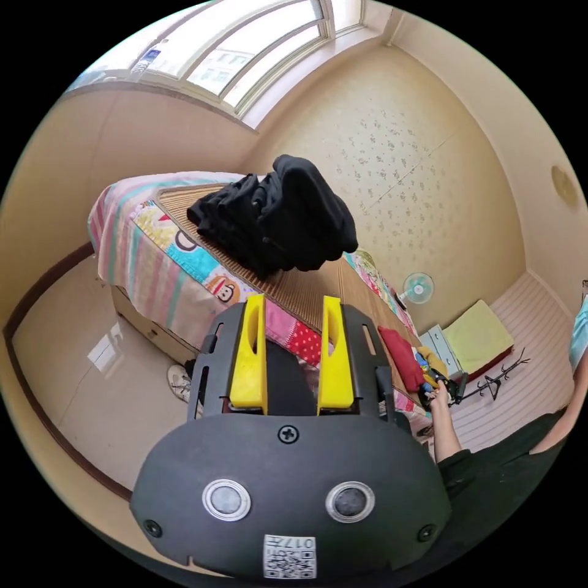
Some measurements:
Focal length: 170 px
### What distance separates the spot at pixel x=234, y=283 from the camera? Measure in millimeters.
474 millimeters

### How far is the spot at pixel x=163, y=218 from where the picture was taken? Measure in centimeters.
37.1 centimeters

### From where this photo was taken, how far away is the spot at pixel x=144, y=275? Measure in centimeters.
36.7 centimeters

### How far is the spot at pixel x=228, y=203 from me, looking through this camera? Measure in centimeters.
34.8 centimeters

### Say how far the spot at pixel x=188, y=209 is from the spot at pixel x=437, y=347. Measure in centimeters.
374.1 centimeters

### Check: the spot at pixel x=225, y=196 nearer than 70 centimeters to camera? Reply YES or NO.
YES

